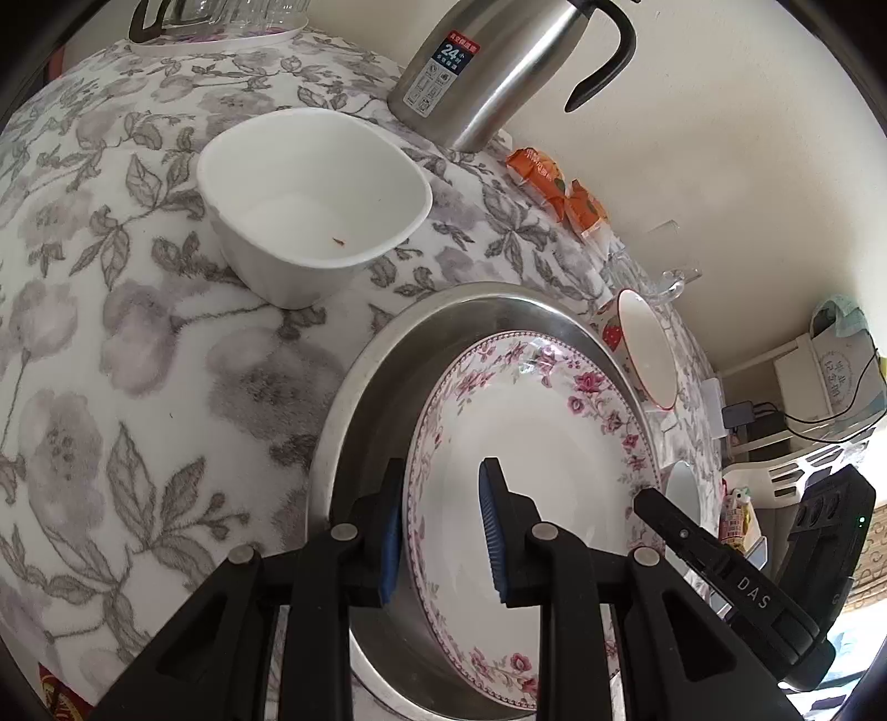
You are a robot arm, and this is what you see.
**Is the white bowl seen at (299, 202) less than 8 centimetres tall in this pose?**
Yes.

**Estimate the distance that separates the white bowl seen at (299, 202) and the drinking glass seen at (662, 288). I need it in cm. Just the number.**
37.5

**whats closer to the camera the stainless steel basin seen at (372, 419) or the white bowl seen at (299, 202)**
stainless steel basin

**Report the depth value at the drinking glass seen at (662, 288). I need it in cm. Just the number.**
32.4

